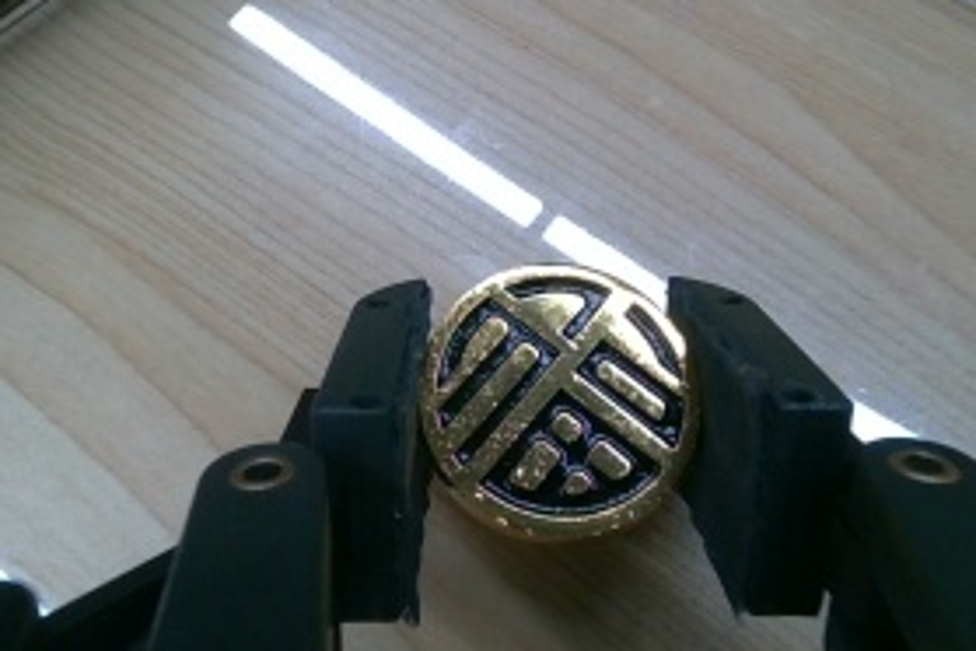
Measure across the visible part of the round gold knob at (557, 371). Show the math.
True size ≈ 3.1 cm
Edges: (557, 267), (557, 537)
Size in the image = 537 − 267 = 270 px
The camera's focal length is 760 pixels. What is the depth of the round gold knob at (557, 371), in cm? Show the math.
Distance from the camera = focal length × true size / size in the image = 760 × 3.1 / 270 = 8.7 cm
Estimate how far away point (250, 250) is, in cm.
12.8
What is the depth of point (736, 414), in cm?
7.7
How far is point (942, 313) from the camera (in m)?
0.123
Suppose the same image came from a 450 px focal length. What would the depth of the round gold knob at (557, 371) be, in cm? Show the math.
Distance from the camera = focal length × true size / size in the image = 450 × 3.1 / 270 = 5.2 cm
